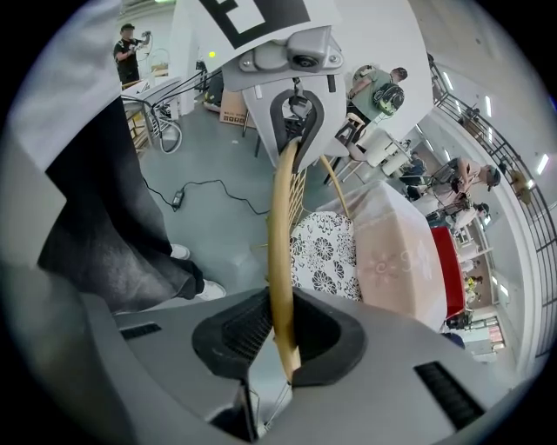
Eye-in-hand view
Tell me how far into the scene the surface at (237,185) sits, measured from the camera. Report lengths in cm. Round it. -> Roughly 98 centimeters.
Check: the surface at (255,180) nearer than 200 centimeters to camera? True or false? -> True.
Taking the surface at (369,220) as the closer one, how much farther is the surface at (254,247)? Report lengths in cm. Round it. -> Roughly 39 centimeters.
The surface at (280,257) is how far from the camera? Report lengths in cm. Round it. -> Roughly 10 centimeters.
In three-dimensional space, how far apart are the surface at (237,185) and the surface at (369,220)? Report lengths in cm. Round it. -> Roughly 91 centimeters.
